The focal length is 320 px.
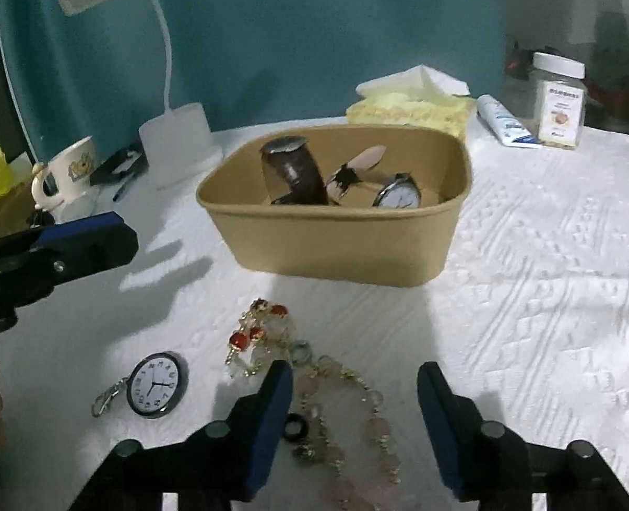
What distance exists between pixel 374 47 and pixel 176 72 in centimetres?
30.7

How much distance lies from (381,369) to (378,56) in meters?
0.377

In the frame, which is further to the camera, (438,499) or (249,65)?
(249,65)

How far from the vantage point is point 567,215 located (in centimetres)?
19.4

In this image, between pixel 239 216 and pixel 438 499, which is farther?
pixel 239 216

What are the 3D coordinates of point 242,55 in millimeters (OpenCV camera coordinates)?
(-110, -287, 386)

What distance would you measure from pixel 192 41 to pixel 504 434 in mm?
540

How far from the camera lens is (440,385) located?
86mm

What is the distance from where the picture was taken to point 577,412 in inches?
3.69

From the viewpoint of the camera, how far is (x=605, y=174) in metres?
0.232

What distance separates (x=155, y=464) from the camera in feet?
0.201

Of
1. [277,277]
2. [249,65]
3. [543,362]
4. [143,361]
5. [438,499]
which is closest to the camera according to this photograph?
[438,499]

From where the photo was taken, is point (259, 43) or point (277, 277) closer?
point (277, 277)

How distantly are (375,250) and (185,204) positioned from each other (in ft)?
0.746

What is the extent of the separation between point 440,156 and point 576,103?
0.226 meters

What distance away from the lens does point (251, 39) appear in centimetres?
36.3

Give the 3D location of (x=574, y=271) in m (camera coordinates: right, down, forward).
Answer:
(0.164, 0.006, 0.153)

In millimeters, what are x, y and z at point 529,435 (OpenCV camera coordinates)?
(90, 75, 96)

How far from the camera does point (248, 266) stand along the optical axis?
210 mm

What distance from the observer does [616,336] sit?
0.112 m

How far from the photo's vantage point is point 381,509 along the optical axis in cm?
9.2

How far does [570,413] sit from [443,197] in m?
0.172

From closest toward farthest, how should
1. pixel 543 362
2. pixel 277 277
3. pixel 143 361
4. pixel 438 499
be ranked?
1. pixel 438 499
2. pixel 543 362
3. pixel 143 361
4. pixel 277 277
